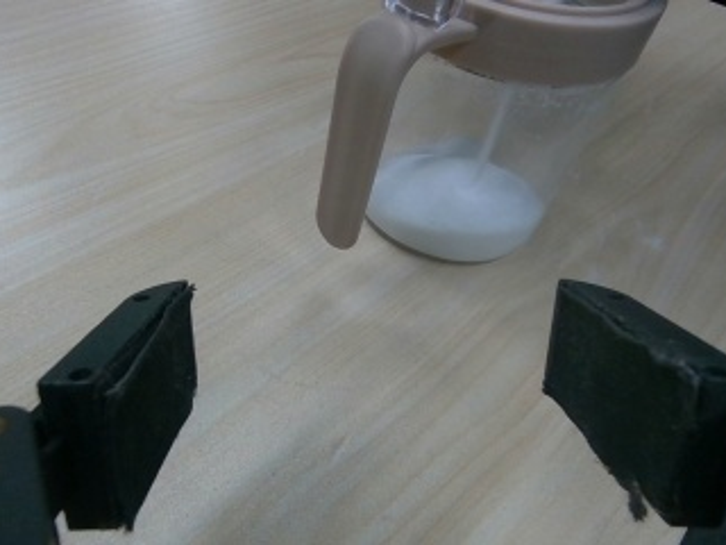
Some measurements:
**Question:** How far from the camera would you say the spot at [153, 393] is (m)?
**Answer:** Seen from the camera, the spot at [153, 393] lies at a depth of 0.075 m.

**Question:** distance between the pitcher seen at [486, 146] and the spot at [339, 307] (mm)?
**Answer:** A straight line from the pitcher seen at [486, 146] to the spot at [339, 307] would be 72 mm long.

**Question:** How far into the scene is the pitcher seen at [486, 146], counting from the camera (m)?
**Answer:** From the viewpoint of this photo, the pitcher seen at [486, 146] is 0.157 m away.

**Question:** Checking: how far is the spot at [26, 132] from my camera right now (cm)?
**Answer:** The spot at [26, 132] is at a depth of 20.6 cm.

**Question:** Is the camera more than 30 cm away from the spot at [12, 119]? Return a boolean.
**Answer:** False

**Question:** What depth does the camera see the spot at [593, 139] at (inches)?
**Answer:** The camera sees the spot at [593, 139] at a depth of 10.4 in.

